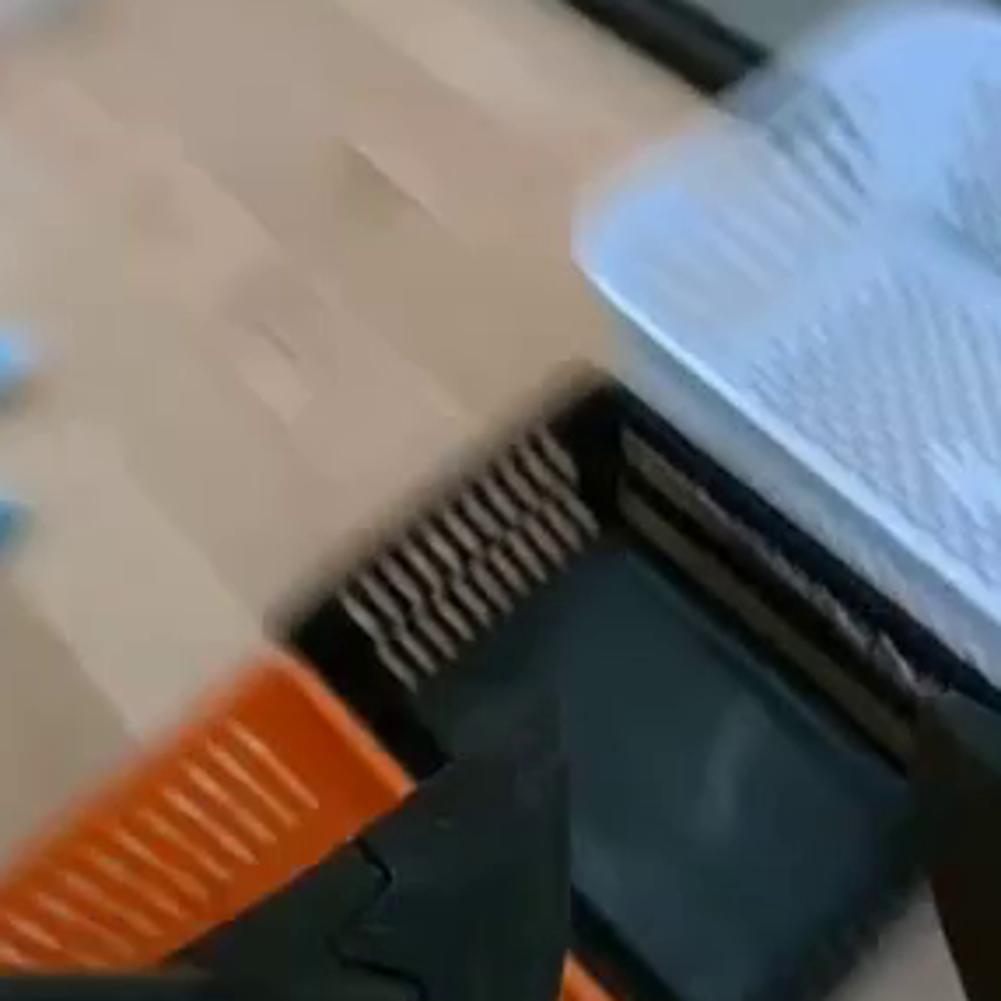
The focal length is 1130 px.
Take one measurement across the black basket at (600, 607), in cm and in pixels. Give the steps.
Actual span ≈ 15.2 cm
Edges: (467, 475), (882, 925)
Span in pixels = √((882 − 467)² + (925 − 475)²) = 612 px
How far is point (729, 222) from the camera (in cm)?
32.3
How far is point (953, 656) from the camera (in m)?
0.256
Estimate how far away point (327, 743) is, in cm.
27.2
